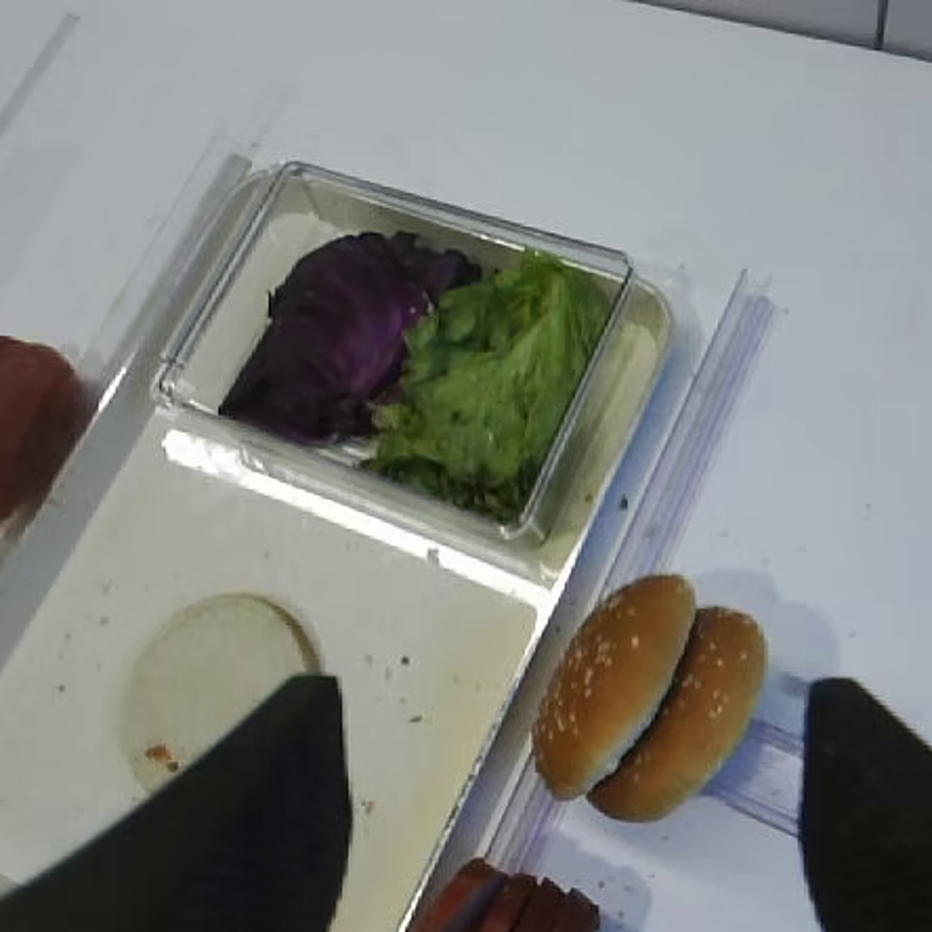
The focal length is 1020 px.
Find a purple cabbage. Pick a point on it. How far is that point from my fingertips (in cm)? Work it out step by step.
Where the fingertips would meet: pixel (575, 755), depth ≈ 11.9 cm
Purple cabbage: pixel (330, 355), depth ≈ 47.3 cm
Forward = object depth − fingertip depth = 47.3 − 11.9 = 35.4 cm
Right of the fingertips ≈ -11.3 cm
Down from the fingertips ≈ -8.7 cm
Total distance = √(forward² + right² + down²) = √(35.4² + (-11.3)² + (-8.7)²) = 38.2 cm
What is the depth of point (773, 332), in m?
0.480
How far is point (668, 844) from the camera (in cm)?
41.3
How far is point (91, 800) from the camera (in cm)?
46.7
